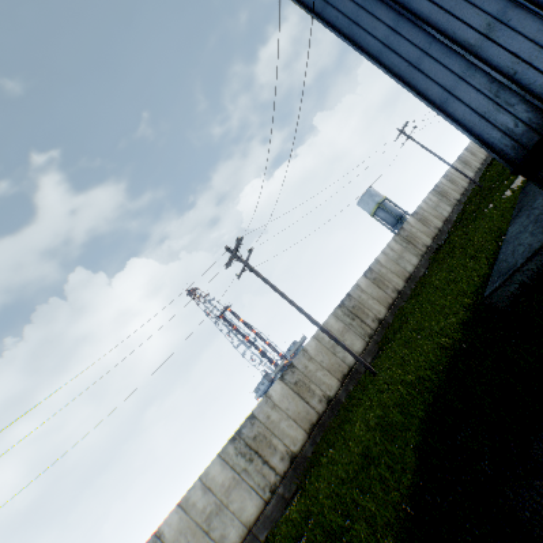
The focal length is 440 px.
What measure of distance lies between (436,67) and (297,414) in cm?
1828

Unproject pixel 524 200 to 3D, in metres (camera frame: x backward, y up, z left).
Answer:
(-14.49, 2.51, -8.92)

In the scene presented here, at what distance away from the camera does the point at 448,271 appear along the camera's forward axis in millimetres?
21693

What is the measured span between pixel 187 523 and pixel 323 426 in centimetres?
760

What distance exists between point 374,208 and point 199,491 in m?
59.7

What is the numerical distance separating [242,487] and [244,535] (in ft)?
5.47

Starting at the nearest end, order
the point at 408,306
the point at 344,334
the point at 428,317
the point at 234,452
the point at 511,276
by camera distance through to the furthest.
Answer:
1. the point at 511,276
2. the point at 428,317
3. the point at 234,452
4. the point at 408,306
5. the point at 344,334

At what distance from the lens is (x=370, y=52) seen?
1080cm

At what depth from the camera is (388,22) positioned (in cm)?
1015

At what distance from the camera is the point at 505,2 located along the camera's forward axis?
819 centimetres

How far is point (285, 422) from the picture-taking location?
22828 mm

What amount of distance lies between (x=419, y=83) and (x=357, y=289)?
835 inches

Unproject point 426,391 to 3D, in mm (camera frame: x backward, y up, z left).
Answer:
(-12146, -3147, -4254)

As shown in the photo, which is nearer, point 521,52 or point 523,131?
point 521,52

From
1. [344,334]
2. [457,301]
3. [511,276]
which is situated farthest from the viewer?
[344,334]

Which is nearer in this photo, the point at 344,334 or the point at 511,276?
the point at 511,276

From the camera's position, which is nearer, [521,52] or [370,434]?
[521,52]

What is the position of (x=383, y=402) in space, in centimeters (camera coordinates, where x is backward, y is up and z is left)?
(-1567, -438, -393)

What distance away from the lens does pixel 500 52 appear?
8627 millimetres

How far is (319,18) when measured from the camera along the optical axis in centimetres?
1151

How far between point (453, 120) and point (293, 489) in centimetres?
1756

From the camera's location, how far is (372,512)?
9363 mm

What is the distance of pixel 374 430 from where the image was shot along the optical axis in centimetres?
1410
